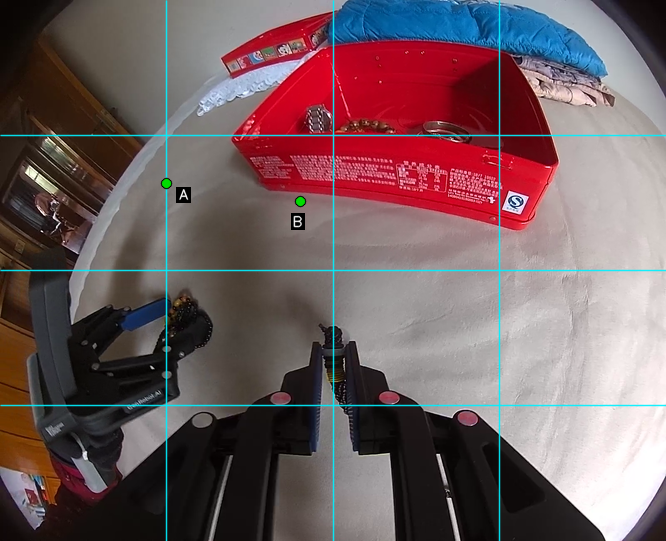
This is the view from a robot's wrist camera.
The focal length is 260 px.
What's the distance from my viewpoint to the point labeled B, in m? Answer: 0.217
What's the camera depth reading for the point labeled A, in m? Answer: 0.332
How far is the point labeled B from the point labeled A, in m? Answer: 0.285
